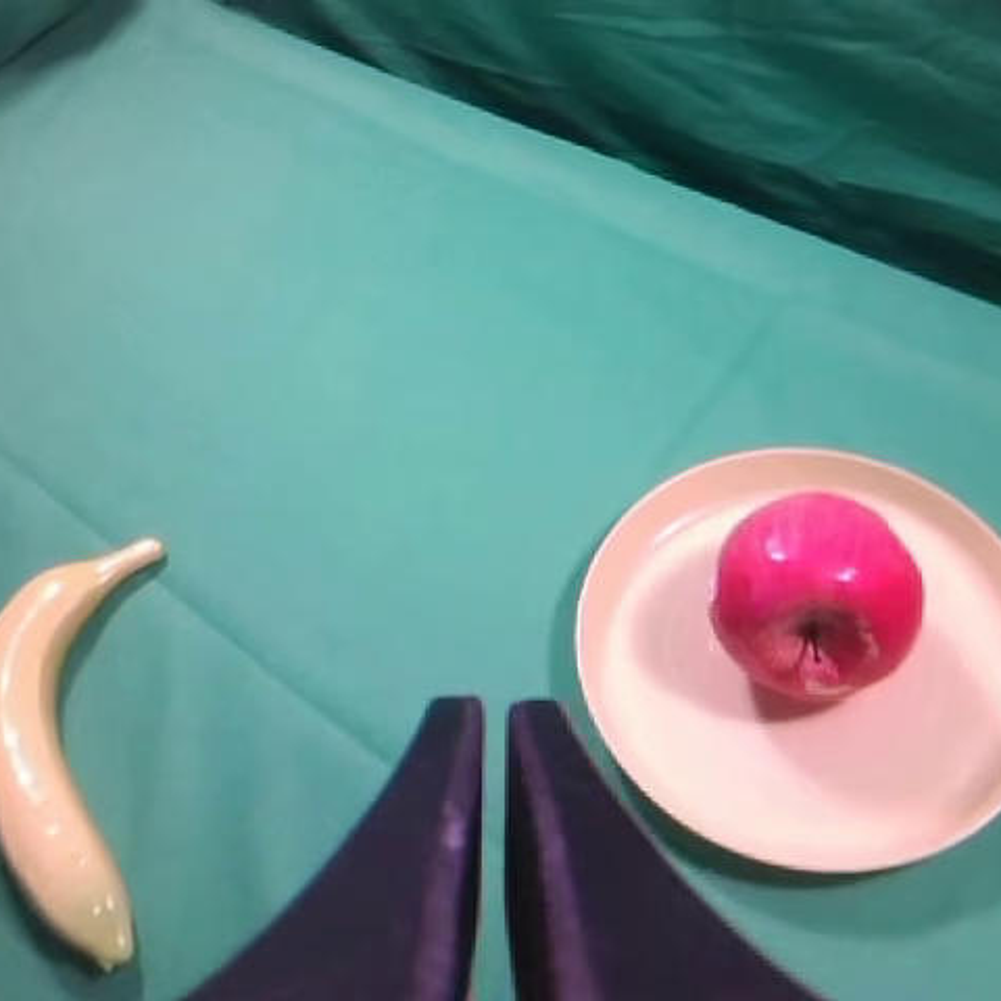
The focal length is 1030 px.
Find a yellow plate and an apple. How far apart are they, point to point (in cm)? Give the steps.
Yellow plate: at (906, 793), depth ≈ 39.9 cm
Apple: at (820, 595), depth ≈ 37.2 cm
Difference across the image ≈ 8.9 cm
Depth difference = 39.9 - 37.2 = 2.7 cm
Total distance = √(difference across the image² + depth difference²) = √(8.9² + 2.7²) = 9.3 cm
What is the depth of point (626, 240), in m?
0.595
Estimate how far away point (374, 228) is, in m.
0.627
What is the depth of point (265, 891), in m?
0.410
